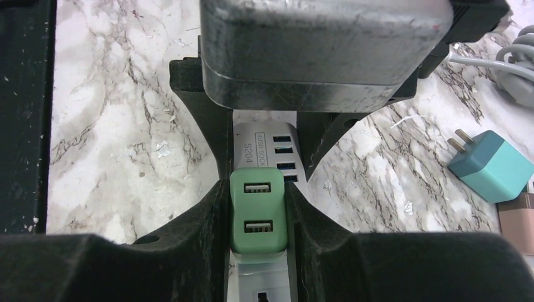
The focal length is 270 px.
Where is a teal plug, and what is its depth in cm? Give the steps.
Pixel: (488, 165)
Endpoints: (468, 185), (505, 141)
Size in the image = sqrt((505 - 468)^2 + (185 - 141)^2) = 57 px
Physical size: about 4.4 cm
Distance from the camera = focal length * physical size / size in the image = 270 * 4.4 / 57 = 20.8 cm
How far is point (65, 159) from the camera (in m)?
0.217
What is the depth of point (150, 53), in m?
0.259
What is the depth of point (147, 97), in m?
0.242
